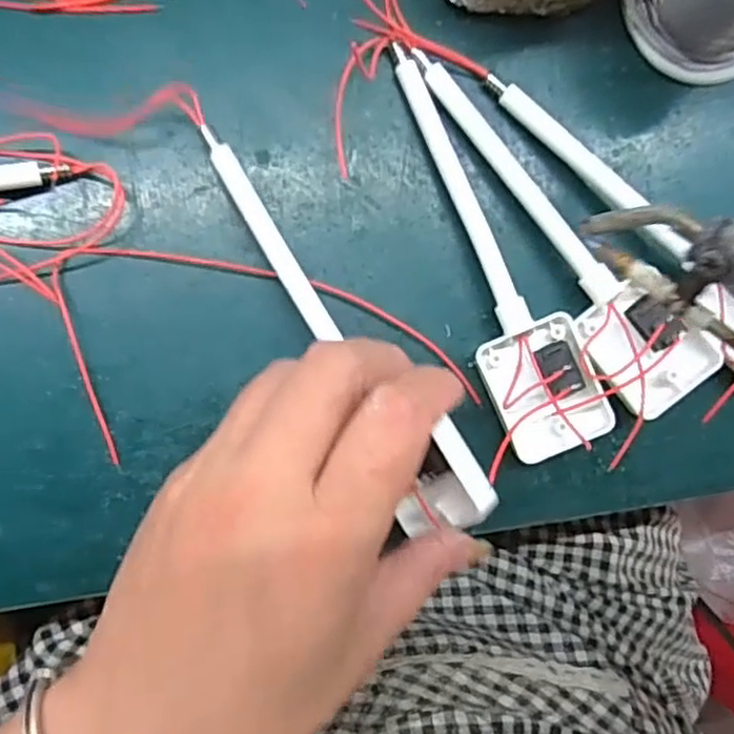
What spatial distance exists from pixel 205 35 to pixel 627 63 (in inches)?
6.20

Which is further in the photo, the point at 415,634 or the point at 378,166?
the point at 415,634

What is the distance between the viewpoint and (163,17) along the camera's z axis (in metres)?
0.26

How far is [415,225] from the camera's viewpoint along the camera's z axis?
0.27 meters

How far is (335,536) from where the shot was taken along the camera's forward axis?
6.71 inches

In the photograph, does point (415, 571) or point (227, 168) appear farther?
point (227, 168)

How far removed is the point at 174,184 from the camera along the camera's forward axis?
258 mm

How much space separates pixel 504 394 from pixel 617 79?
0.13 m

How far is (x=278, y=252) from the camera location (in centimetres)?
24.3

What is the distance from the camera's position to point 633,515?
393mm

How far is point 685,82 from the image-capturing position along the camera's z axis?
283 mm

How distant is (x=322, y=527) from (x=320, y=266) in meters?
0.12

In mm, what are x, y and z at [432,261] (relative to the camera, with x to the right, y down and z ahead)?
(25, -38, 269)

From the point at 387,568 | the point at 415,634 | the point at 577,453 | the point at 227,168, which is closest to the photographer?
the point at 387,568

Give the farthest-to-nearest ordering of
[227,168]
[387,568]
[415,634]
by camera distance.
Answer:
[415,634]
[227,168]
[387,568]

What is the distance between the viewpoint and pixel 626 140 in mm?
281

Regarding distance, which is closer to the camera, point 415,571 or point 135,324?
point 415,571

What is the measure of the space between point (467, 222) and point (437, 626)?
190 mm

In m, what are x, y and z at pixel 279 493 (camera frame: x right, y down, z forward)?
(-0.022, 0.032, 0.175)

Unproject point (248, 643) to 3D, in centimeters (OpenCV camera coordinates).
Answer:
(-2.9, 6.9, 17.0)

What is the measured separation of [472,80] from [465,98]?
0.01 meters

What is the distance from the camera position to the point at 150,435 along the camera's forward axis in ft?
0.84

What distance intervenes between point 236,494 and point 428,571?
0.249 feet
